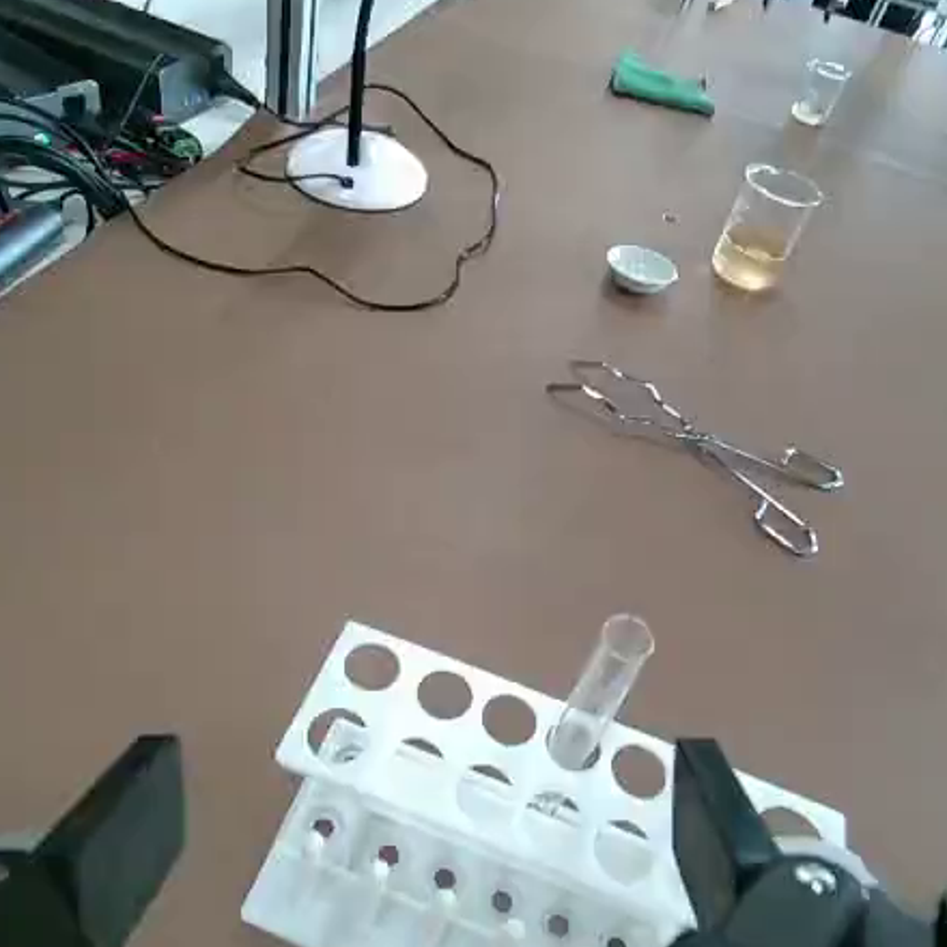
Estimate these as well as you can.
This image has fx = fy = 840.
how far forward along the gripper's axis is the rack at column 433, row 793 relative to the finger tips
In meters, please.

0.149 m

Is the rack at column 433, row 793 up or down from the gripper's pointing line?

down

